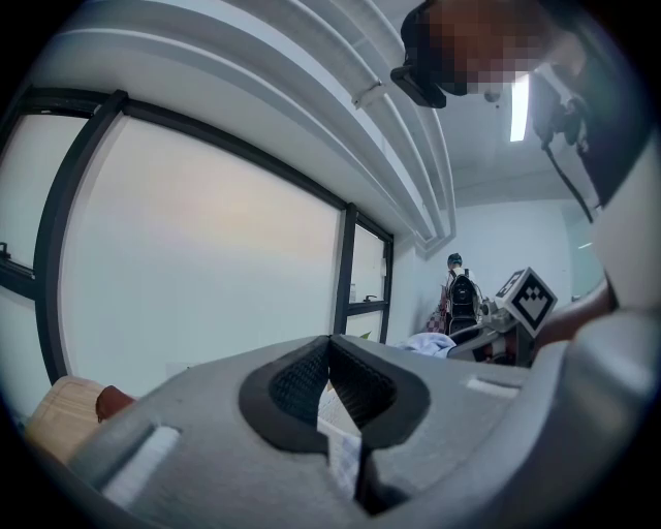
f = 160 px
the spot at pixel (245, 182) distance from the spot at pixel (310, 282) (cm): 73.4
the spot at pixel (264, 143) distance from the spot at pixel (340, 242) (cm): 85.7
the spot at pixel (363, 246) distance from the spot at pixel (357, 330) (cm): 80.6
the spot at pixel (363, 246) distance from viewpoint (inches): 57.4
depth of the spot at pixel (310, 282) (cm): 105.7
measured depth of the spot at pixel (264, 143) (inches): 26.2
